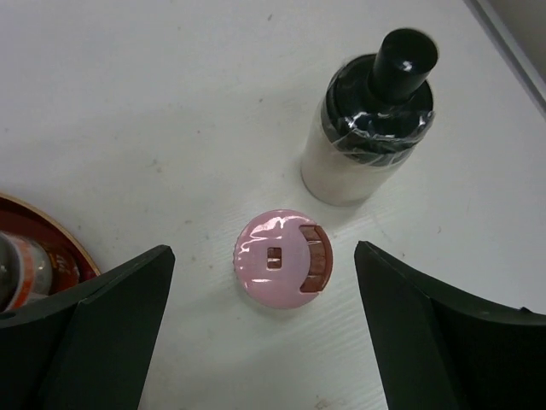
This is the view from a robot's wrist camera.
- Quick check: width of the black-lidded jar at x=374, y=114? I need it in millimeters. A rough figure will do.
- 56 millimeters
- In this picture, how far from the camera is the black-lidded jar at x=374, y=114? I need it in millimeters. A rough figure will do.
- 166 millimeters
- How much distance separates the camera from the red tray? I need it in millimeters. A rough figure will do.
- 257 millimeters
